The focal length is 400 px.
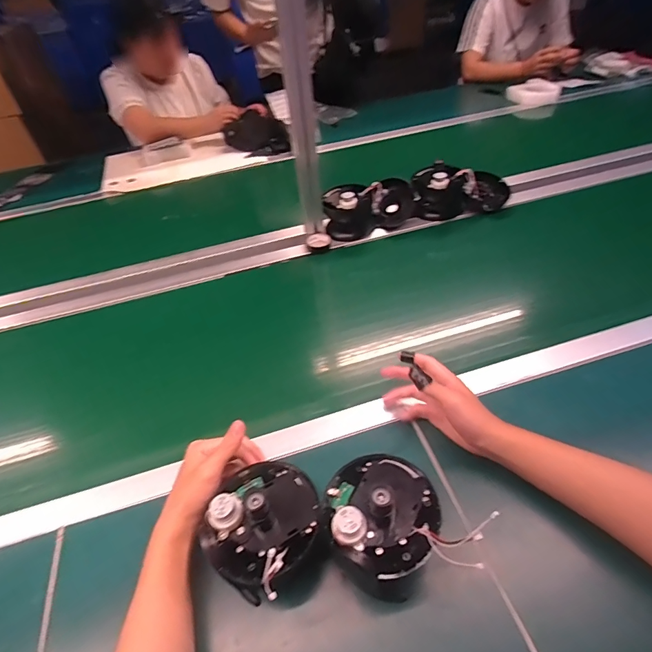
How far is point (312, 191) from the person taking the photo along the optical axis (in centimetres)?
81.1

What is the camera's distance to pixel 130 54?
1191 millimetres

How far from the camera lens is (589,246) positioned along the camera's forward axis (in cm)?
110.0

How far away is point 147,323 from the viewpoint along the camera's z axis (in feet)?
4.500

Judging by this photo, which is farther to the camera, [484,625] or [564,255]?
[564,255]

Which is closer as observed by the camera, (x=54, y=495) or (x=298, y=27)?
(x=298, y=27)

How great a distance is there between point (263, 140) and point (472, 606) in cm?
129.8

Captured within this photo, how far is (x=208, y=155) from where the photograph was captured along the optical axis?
1275mm

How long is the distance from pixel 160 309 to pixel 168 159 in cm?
48.5

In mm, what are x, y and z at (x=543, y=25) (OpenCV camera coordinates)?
(727, -1006, 1330)

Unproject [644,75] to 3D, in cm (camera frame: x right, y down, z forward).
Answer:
(91.1, -71.6, 113.7)

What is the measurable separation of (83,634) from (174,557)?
0.458ft

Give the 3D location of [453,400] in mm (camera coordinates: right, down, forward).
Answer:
(151, 88, 468)

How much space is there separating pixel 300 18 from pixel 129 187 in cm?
79.8

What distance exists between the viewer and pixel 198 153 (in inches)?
50.20

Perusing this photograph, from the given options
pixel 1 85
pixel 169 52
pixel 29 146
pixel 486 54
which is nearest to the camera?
pixel 169 52

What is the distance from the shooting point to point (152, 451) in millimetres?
1420

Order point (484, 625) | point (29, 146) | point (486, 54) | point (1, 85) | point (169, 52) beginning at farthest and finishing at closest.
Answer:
point (29, 146), point (1, 85), point (486, 54), point (169, 52), point (484, 625)

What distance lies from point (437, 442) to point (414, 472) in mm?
114

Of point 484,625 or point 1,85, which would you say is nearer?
point 484,625

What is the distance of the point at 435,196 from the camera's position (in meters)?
0.861

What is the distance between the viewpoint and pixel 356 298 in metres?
1.063

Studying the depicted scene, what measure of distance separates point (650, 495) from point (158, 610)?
47.6 centimetres
